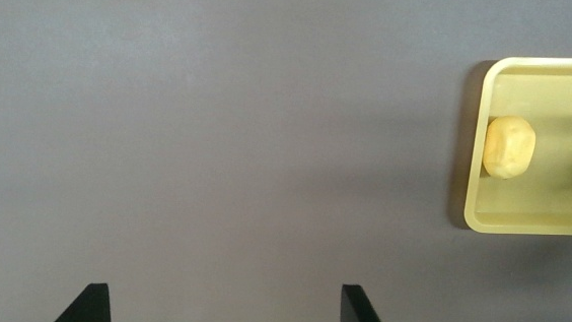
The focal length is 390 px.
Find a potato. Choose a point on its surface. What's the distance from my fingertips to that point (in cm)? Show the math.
Where the fingertips would meet: at (225, 310), depth ~ 16.4 cm
Potato: at (508, 146), depth ~ 55.7 cm
Forward = object depth - fingertip depth = 55.7 - 16.4 = 39.3 cm
Right of the fingertips ~ 37.9 cm
Down from the fingertips ~ -8.4 cm
Total distance = sqrt(forward**2 + right**2 + down**2) = sqrt(39.3**2 + 37.9**2 + (-8.4)**2) = 55.2 cm
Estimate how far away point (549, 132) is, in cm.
58.9
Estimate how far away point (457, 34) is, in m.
0.563
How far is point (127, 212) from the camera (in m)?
0.651
